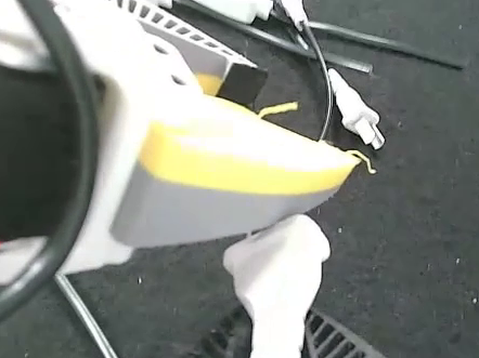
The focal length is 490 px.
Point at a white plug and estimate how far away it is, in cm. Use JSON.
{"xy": [361, 120], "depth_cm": 26.6}
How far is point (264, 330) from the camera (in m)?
0.108
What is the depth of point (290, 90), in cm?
28.4
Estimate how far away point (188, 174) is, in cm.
8.5
